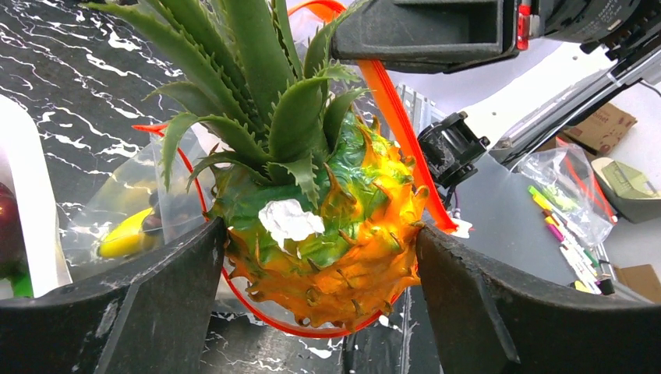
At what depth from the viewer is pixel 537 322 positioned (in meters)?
0.06

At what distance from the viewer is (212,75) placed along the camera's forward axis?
0.10m

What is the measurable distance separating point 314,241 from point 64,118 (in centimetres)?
39.8

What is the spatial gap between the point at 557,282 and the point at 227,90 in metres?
0.71

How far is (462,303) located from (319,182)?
60 mm

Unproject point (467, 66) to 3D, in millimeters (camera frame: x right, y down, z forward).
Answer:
(81, -70, 190)

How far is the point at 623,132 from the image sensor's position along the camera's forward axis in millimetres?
2376

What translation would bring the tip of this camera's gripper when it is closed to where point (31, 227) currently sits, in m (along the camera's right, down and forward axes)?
(-0.157, 0.002, 0.032)

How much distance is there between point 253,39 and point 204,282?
0.281 feet

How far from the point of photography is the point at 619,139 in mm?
2421

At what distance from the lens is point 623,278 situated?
192.2 centimetres

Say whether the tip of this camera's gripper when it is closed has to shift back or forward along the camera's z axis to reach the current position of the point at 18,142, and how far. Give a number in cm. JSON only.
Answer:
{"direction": "forward", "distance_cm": 5.0}

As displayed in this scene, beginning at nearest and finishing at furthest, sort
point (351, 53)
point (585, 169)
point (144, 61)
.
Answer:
1. point (351, 53)
2. point (144, 61)
3. point (585, 169)

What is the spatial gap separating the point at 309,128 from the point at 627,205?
8.393 ft

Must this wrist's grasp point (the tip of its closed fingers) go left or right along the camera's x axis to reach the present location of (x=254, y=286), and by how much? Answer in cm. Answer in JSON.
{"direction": "left", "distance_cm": 2.7}

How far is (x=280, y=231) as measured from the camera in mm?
117

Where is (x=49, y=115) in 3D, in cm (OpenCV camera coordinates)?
(-30.3, -8.2, 36.6)

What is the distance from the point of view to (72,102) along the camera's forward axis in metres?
0.39

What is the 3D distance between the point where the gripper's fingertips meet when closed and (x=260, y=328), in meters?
0.24

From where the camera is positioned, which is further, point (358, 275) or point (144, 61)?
point (144, 61)

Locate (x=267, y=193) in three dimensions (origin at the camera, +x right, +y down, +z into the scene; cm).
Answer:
(-2.1, 0.1, 12.4)

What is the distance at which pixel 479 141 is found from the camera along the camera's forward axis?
17.15 inches

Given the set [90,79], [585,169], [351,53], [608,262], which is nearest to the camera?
[351,53]

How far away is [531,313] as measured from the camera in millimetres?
65

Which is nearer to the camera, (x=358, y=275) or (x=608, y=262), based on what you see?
(x=358, y=275)

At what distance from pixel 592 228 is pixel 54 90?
997 mm
